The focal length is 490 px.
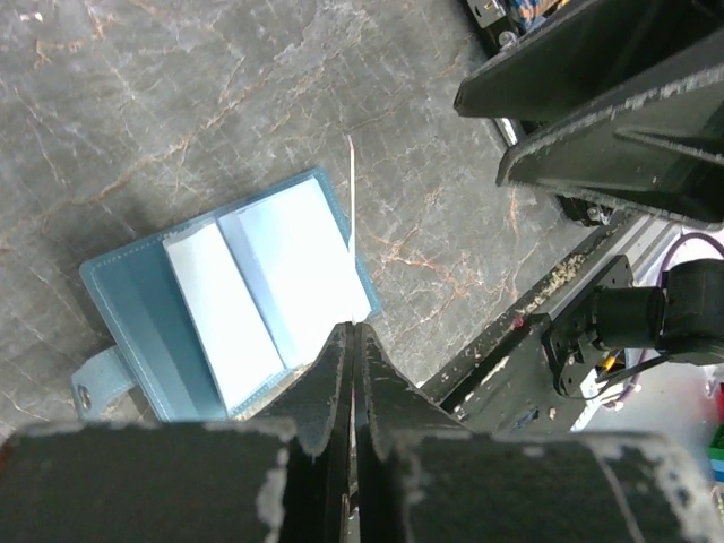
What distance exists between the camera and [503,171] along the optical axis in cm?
15.5

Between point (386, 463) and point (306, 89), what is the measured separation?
0.313 metres

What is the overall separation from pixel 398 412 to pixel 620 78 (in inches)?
6.77

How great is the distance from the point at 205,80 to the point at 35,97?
0.086 meters

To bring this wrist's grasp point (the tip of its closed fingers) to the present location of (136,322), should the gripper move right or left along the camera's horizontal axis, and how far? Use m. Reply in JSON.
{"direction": "left", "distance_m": 0.102}

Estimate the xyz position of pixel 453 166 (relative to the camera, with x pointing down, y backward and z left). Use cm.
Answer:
(-8.6, -40.6, -7.5)

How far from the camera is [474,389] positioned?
39.8cm

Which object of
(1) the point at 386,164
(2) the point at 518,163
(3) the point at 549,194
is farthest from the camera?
(3) the point at 549,194

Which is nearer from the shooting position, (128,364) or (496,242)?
(128,364)

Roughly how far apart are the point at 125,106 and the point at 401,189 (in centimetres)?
19.2

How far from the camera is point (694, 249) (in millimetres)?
674

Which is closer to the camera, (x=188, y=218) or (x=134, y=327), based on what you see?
(x=134, y=327)

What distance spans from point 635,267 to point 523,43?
51.2cm

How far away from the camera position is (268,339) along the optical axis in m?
0.276

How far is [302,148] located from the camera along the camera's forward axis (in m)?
0.315

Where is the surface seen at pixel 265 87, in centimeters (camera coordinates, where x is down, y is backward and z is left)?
(-11.3, -30.2, 6.0)

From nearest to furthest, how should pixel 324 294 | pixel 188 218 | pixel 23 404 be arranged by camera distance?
pixel 23 404
pixel 188 218
pixel 324 294

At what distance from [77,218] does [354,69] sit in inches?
8.31

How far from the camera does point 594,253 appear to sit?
0.537 metres

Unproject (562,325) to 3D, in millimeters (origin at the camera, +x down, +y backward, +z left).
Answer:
(52, -473, -194)

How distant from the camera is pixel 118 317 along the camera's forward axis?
22.4 centimetres

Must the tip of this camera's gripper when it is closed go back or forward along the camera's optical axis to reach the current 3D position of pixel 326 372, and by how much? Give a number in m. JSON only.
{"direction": "back", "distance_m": 0.046}

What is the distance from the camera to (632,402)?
569mm

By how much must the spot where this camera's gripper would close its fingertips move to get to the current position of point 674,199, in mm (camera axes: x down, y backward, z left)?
(-44, -21, -112)

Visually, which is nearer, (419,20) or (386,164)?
(386,164)

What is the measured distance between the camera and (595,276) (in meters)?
0.527

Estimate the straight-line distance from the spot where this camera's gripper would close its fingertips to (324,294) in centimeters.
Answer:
15.3
